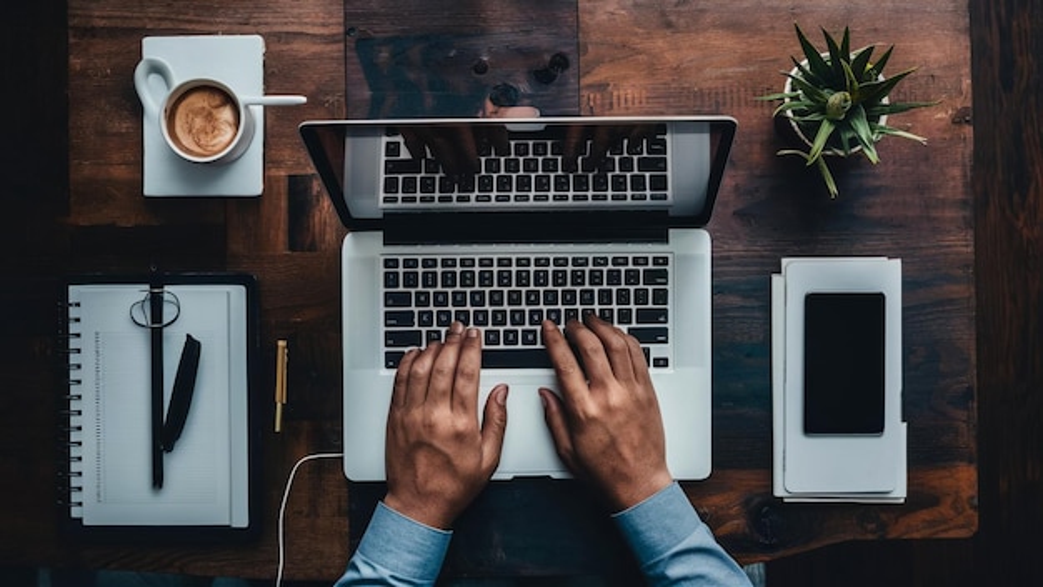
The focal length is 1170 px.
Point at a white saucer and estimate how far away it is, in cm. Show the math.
Pixel: (239, 79)
Edges: (197, 195), (215, 37)
Span in pixels = √((215 − 197)² + (195 − 37)²) = 159 px
Physical span ≈ 14.9 cm
Depth = focal length × physical span / span in pixels = 1170 × 14.9 / 159 = 109.6 cm
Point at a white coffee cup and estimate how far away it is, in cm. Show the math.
Pixel: (200, 114)
Edges: (135, 89), (254, 130)
Span in pixels = √((254 − 135)² + (130 − 89)²) = 126 px
Physical span ≈ 11.4 cm
Depth = focal length × physical span / span in pixels = 1170 × 11.4 / 126 = 105.9 cm
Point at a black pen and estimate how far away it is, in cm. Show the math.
Pixel: (157, 376)
Edges: (155, 272), (157, 487)
Span in pixels = √((157 − 155)² + (487 − 272)²) = 215 px
Physical span ≈ 19.9 cm
Depth = focal length × physical span / span in pixels = 1170 × 19.9 / 215 = 108.3 cm
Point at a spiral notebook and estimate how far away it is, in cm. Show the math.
Pixel: (130, 404)
Edges: (160, 277), (164, 534)
Span in pixels = √((164 − 160)² + (534 − 277)²) = 257 px
Physical span ≈ 23.9 cm
Depth = focal length × physical span / span in pixels = 1170 × 23.9 / 257 = 108.8 cm
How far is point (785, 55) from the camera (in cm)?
109.0
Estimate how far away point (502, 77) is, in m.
1.09
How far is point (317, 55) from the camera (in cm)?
109.9
